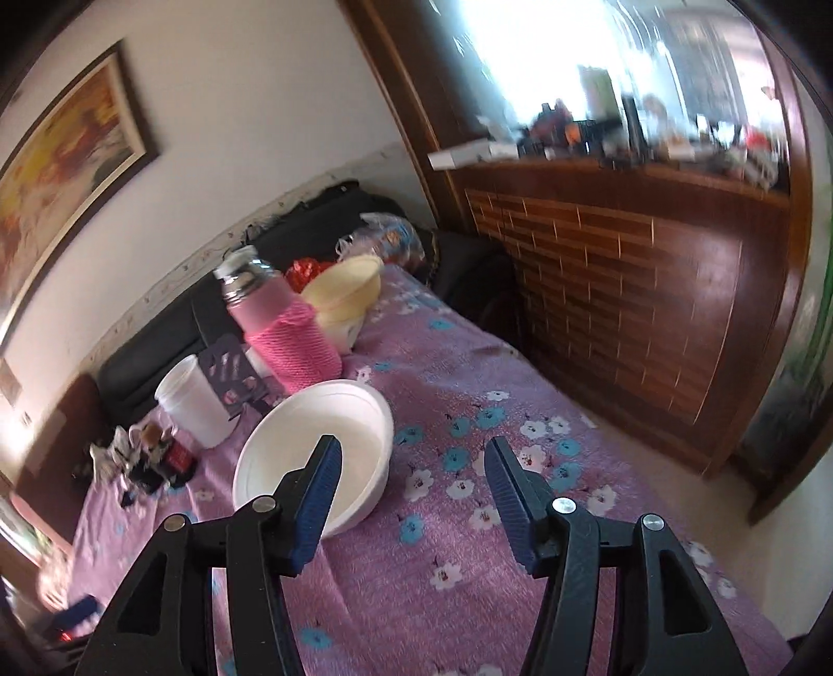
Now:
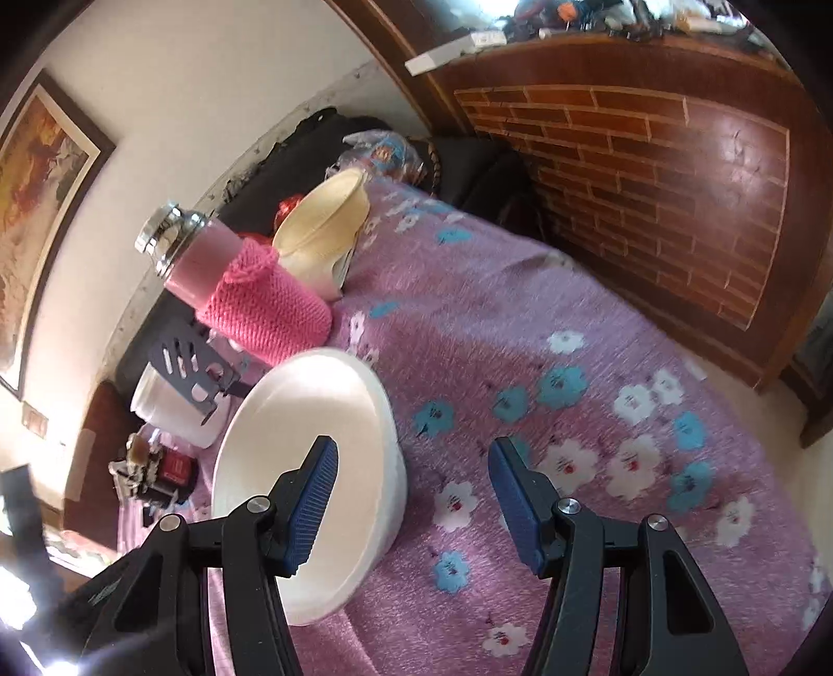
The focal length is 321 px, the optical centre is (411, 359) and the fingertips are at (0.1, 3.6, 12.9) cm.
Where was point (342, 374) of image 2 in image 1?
[359, 397]
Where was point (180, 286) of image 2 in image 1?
[242, 313]
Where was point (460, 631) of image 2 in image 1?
[413, 571]
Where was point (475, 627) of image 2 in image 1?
[424, 568]
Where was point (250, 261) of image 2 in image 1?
[300, 311]
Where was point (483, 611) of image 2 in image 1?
[431, 555]
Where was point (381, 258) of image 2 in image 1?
[386, 331]
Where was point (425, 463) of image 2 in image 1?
[402, 459]
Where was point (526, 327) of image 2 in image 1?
[477, 385]
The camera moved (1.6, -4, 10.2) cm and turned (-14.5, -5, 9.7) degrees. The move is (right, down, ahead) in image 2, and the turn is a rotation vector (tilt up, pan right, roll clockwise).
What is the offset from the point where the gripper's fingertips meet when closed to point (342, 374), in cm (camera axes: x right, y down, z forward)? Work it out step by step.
Same point in image 1: (359, 397)
Lens distortion: small
Corrected for the turn = (359, 397) rotated by (14.5, 5, -9.7) degrees = (388, 321)
Shift in y = 321 - 374 = -53 px
Pixels from centre = 321 - 359 = -38 px
Depth = (focal length · move down - pixels from centre · move ahead) / shift = (321 · (-4) - (-38) · 10.2) / (-53) = (-1284 - (-387.6)) / (-53) = -896.4 / (-53) = 16.9 cm
Right of the camera = (x - centre x) · depth / focal length = (342 - 411) · 16.9 / 321 = -3.6 cm
Down from the camera = (y - centre y) · depth / focal length = (374 - 359) · 16.9 / 321 = 0.8 cm
Offset = (right, down, depth) - fingertips = (-3.6, 0.8, 16.9) - (0.1, 3.6, 12.9) = (-3.7, -2.8, 4.0) cm
If I closed now, would that point be between the fingertips? no
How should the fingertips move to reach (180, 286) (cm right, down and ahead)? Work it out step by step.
Same point in image 1: (242, 313)
Lens distortion: too large to triangulate
Depth by eye ≈ 19.0 cm
Right of the camera ≈ -17.4 cm
Down from the camera ≈ -5.5 cm
Offset = (right, down, depth) - fingertips = (-17.4, -5.5, 19.0) - (0.1, 3.6, 12.9) = (-17.5, -9.1, 6.1) cm
If I closed now, would that point be between the fingertips? no
